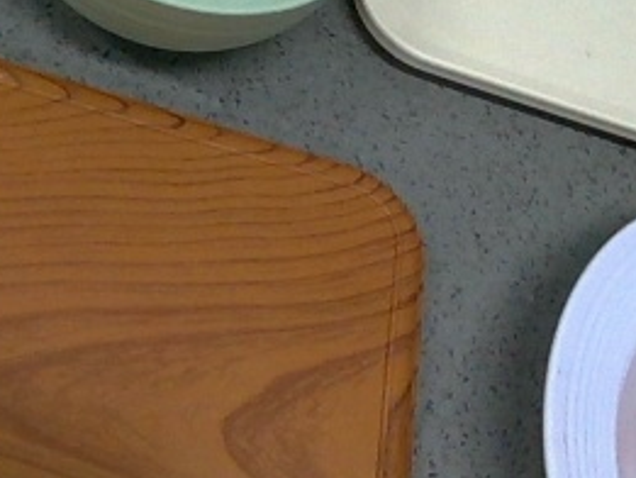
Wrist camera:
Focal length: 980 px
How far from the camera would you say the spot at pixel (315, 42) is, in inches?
14.8 inches

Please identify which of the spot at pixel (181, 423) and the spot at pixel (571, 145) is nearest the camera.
the spot at pixel (181, 423)

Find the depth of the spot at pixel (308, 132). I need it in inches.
14.0 inches

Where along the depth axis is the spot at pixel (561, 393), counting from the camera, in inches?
12.2 inches

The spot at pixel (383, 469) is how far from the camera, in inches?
11.7 inches

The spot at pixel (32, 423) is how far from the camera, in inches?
10.3 inches

